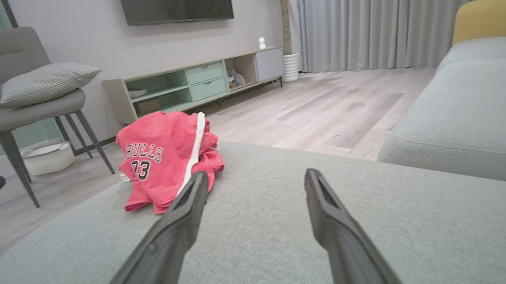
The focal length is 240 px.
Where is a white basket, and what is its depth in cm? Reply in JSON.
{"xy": [46, 157], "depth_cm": 157.9}
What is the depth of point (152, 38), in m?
2.127
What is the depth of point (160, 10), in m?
2.041
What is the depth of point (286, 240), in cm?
25.0
